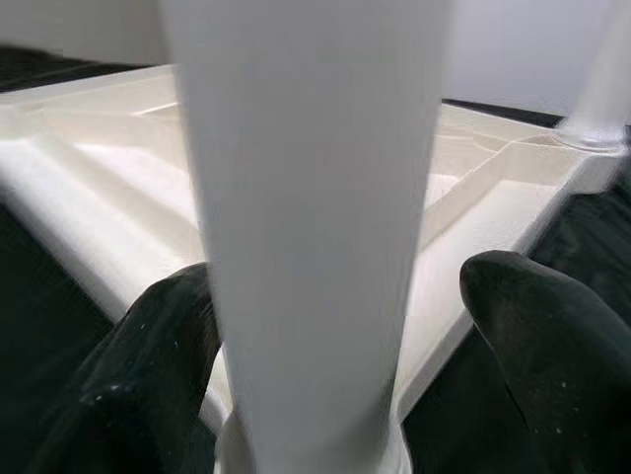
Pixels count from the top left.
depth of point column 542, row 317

68 mm

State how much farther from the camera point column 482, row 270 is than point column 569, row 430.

27 mm

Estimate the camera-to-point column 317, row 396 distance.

75 mm

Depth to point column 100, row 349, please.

69 mm

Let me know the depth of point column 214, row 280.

74 mm

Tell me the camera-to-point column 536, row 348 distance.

68 mm

